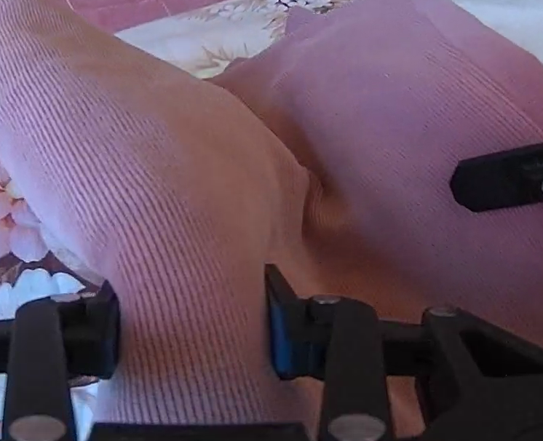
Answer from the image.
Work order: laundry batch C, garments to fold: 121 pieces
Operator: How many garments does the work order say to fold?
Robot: The work order says to fold 121 pieces.
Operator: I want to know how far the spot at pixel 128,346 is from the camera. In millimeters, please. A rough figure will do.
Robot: Approx. 108 mm.
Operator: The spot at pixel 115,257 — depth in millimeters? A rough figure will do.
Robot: Approx. 117 mm.
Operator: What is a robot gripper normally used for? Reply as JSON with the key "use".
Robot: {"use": "grasping and holding objects"}
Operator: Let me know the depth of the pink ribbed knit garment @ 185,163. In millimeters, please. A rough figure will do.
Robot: Approx. 138 mm.
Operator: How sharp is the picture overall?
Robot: Somewhat soft, slightly blurry
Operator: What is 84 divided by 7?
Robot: 84 divided by 7 is 12.
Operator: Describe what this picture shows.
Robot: A close-up of pinkish ribbed fabric lying in folds over a floral-patterned surface, with black gripper parts along the bottom and right edges.
